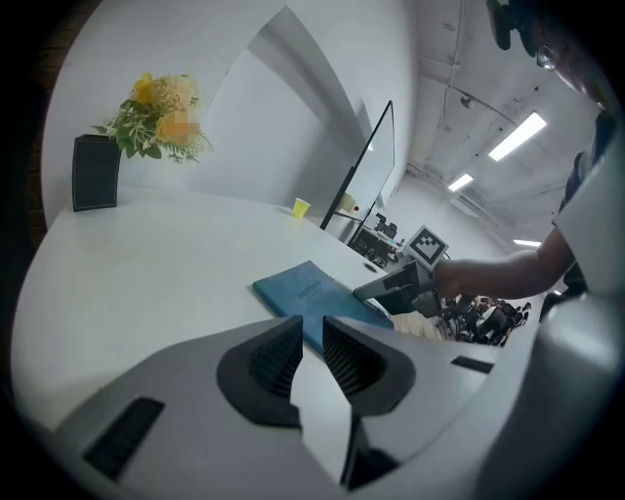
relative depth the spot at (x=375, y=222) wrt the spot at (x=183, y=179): 209 centimetres
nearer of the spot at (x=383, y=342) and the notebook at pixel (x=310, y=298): The spot at (x=383, y=342)
